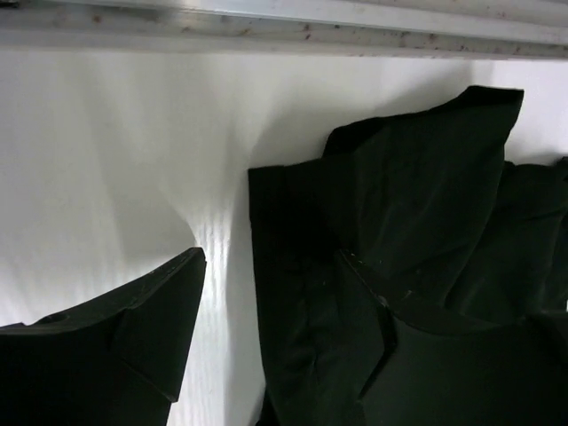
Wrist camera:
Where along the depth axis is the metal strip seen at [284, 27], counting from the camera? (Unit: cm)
The metal strip seen at [284, 27] sits about 16.0 centimeters away.

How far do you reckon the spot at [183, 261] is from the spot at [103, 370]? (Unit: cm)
Best guess: 5.9 centimeters.

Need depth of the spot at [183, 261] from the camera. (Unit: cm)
The camera is 12.3 centimeters from the spot at [183, 261].

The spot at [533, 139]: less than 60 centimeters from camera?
yes

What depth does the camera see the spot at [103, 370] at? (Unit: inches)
Somewhere near 2.5 inches.

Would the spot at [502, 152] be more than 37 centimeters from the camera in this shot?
no

